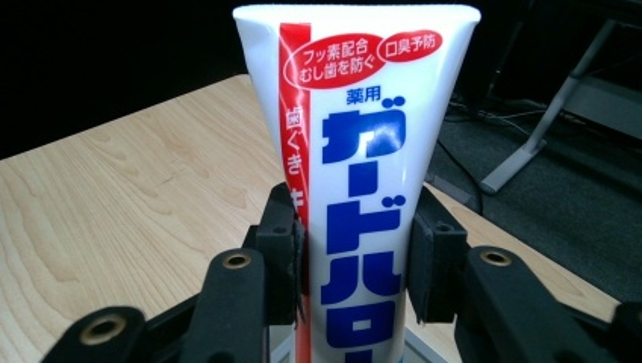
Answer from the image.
Prompt: What's the distance to the surface at (564, 301) from the camera position? A rough figure will do. Use a full sentence.
Response: From the lens, the surface at (564, 301) is about 30 cm away.

Prompt: What is the true 3D distance from the surface at (173, 152) to the surface at (285, 103)? A rough figure will do. Use a full sentence.
Response: In the real scene, the surface at (173, 152) and the surface at (285, 103) are separated by 39 cm, point to point.

Prompt: Check: the surface at (551, 121) nearer than 180 cm to camera? Write 1 for yes and 0 for no.
Response: 1

Prompt: Tell me how far it is between the surface at (564, 301) and the surface at (471, 177). A rough figure will do. Use a full sentence.
Response: A straight line from the surface at (564, 301) to the surface at (471, 177) would be 115 cm long.

Prompt: Report the depth value at the surface at (471, 177). A rough figure will do. Use a full sentence.
Response: The depth of the surface at (471, 177) is 137 cm.

Prompt: What's the depth to the surface at (308, 26)? A rough figure will do. Use a full sentence.
Response: The depth of the surface at (308, 26) is 7 cm.

Prompt: Estimate how far the surface at (308, 26) lies from the surface at (551, 121) in the physical scene. A rough figure will do. Use a full sentence.
Response: Taking depth into account, the surface at (551, 121) and the surface at (308, 26) are 164 cm apart.

Prompt: Is the surface at (173, 152) or the surface at (514, 295) the nearer one? Use a full sentence.
Response: Out of the surface at (173, 152) and the surface at (514, 295), closest to the camera is the surface at (514, 295).

